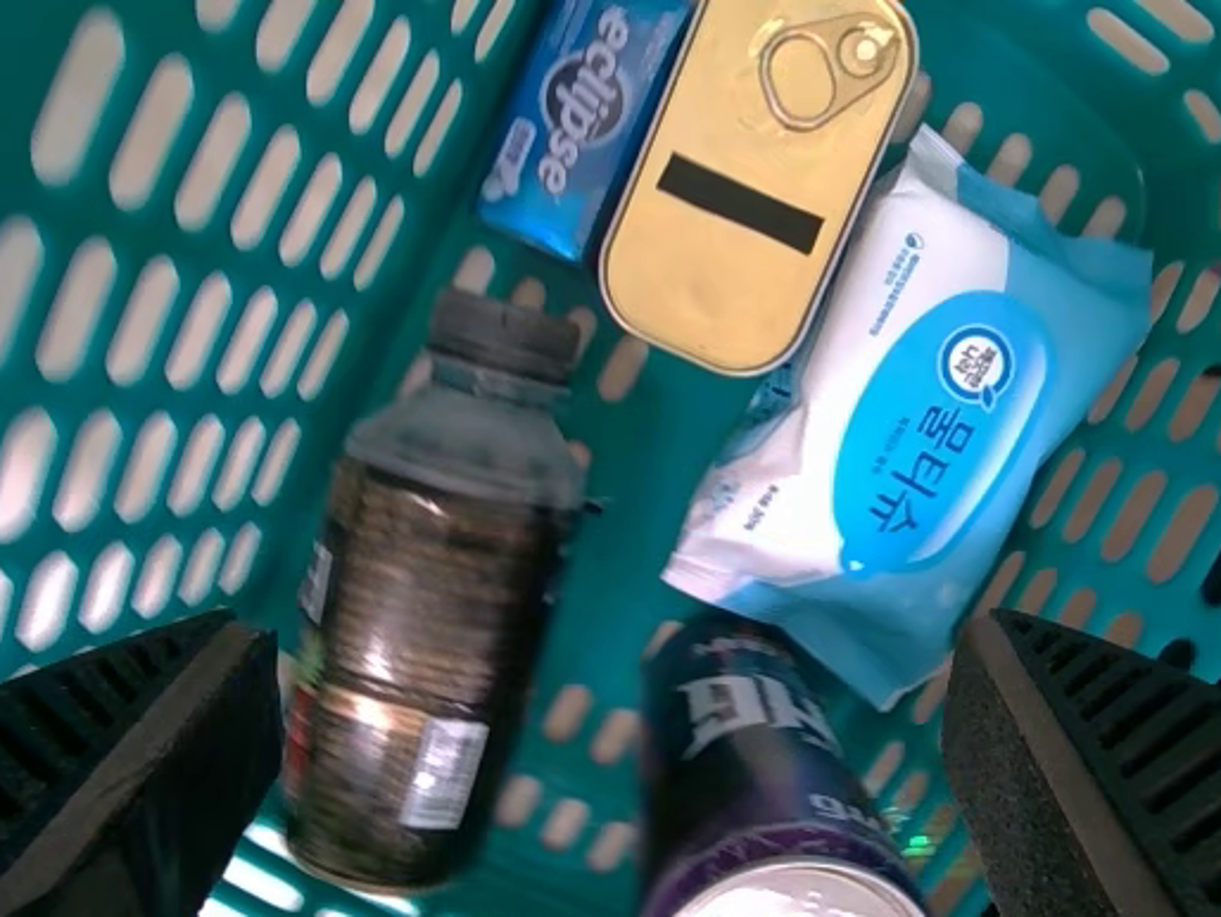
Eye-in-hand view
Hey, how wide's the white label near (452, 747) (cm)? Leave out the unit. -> 1.6
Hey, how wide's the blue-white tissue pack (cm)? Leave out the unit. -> 7.0
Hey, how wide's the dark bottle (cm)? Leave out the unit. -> 6.2
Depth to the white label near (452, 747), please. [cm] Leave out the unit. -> 24.3
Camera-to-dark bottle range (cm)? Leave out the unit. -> 22.9
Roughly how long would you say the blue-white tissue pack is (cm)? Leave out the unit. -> 13.8
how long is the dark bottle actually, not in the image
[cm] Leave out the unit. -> 16.1
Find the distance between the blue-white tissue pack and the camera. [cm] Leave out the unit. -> 24.6
